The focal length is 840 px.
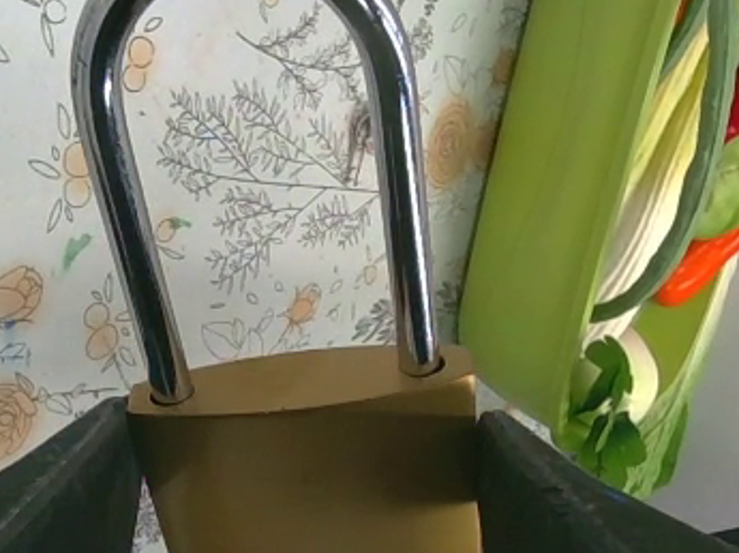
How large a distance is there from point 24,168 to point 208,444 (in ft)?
0.42

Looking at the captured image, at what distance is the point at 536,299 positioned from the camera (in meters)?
0.42

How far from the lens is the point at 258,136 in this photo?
30.1 centimetres

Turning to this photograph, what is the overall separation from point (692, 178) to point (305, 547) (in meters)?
0.28

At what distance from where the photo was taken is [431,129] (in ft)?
1.30

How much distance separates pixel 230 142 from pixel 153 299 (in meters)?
0.17

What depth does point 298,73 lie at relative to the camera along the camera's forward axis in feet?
1.01

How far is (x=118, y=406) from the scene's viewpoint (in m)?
0.14

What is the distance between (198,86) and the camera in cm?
27.1

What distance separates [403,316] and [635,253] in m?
0.35

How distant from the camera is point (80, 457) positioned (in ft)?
0.36

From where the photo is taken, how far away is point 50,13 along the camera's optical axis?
22.1 centimetres

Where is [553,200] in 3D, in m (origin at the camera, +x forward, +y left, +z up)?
(0.414, -0.088, 0.036)

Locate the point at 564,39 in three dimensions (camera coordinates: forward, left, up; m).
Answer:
(0.414, -0.092, 0.113)

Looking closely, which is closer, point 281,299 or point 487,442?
point 487,442

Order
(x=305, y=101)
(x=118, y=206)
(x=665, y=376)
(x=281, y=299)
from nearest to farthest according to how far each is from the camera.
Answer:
(x=118, y=206) → (x=305, y=101) → (x=281, y=299) → (x=665, y=376)

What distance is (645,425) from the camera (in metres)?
0.67

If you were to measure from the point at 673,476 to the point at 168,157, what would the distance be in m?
0.62

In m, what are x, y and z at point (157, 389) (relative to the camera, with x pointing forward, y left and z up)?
(0.137, 0.035, -0.019)

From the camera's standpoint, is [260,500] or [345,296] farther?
[345,296]

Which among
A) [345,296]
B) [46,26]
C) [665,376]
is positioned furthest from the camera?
[665,376]

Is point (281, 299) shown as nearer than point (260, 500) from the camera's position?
No

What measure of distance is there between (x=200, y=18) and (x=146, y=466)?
16.7cm
